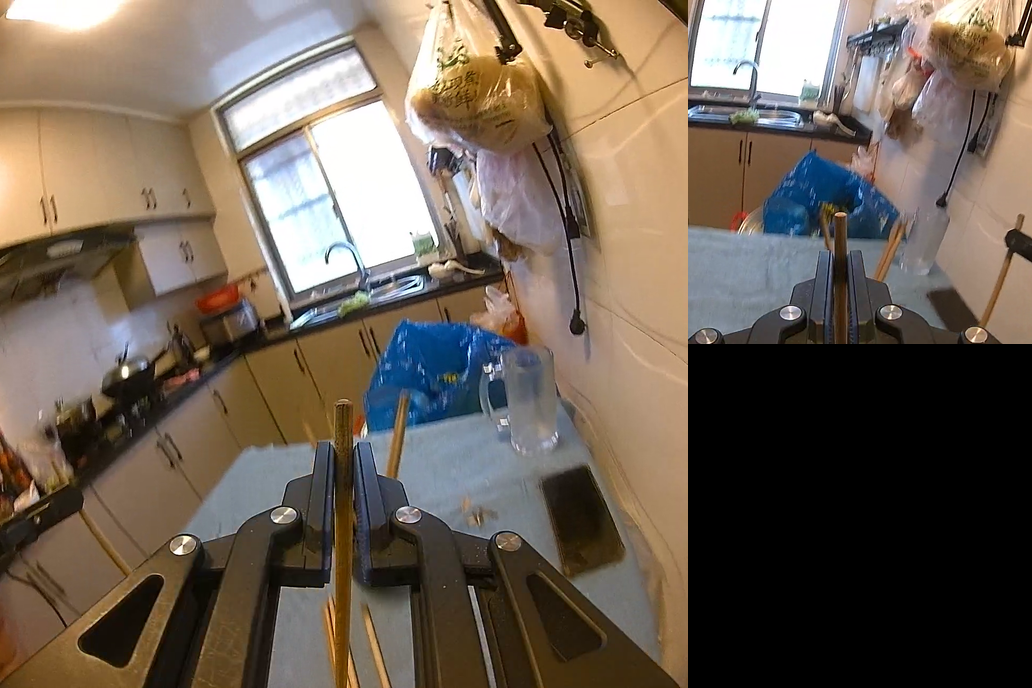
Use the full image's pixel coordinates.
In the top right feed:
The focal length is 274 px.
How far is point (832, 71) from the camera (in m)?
1.939
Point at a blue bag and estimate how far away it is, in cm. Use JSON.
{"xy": [820, 198], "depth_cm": 95.1}
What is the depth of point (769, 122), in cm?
152.2
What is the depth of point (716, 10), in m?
1.635
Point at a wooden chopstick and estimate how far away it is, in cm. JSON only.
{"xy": [841, 318], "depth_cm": 11.5}
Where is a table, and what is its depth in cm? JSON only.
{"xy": [700, 283], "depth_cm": 44.1}
